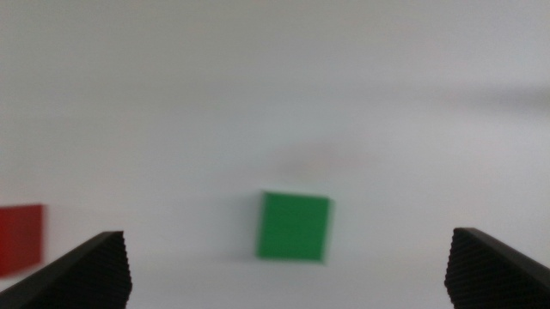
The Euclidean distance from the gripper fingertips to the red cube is 25.4 cm.
